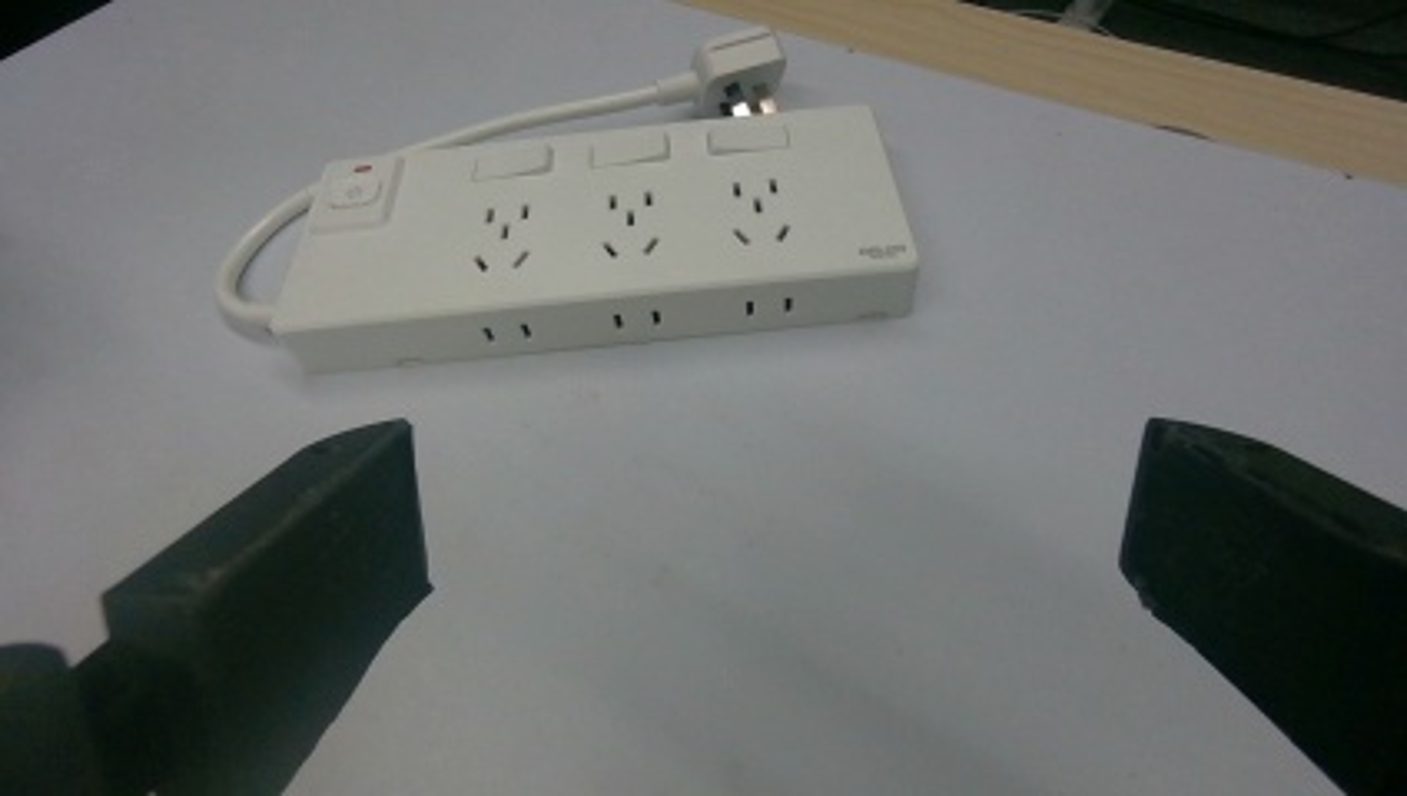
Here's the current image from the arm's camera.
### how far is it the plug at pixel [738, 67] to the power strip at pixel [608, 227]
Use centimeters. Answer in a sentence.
The vector from the plug to the power strip has a length of 9.2 cm.

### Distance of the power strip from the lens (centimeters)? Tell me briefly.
The power strip sits 24.8 cm from the camera.

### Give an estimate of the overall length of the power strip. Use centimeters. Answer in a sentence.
At full length, the power strip measures close to 25.4 cm.

